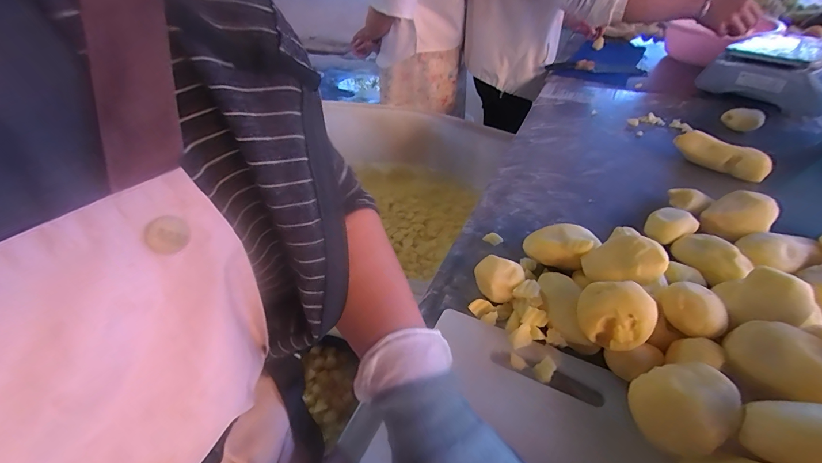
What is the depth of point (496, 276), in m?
0.449
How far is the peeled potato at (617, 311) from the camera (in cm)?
38.3
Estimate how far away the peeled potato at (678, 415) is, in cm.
32.7
